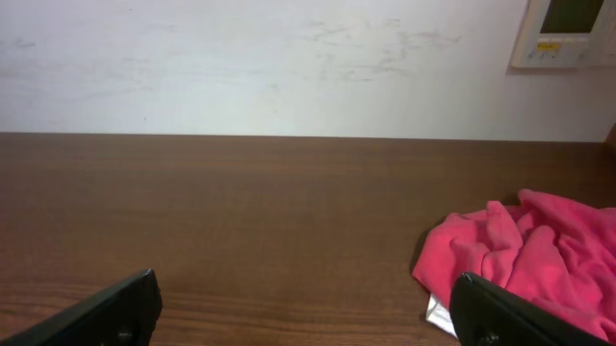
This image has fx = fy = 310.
fingertips to the crumpled red garment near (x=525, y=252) under 42 centimetres? (yes/no)
=> Yes.
